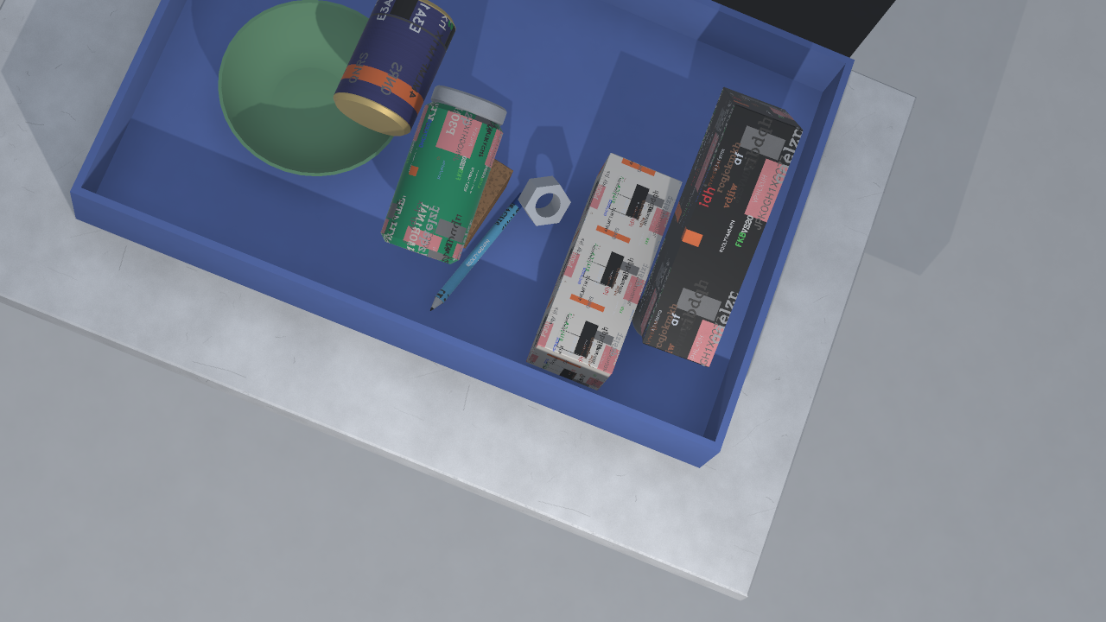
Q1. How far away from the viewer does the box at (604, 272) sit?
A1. About 1.73 m from the camera.

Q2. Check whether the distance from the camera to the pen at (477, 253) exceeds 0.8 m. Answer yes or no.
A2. Yes.

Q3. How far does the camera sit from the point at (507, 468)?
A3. Roughly 1.74 m.

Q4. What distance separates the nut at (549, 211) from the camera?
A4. About 1.79 m.

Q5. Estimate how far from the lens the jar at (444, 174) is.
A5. It's about 1.67 m away.

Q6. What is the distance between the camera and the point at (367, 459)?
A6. 2.64 m.

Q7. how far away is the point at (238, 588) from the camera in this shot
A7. 2.56 m from the camera.

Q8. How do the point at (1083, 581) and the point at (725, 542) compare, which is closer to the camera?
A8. I'd say the point at (725, 542).

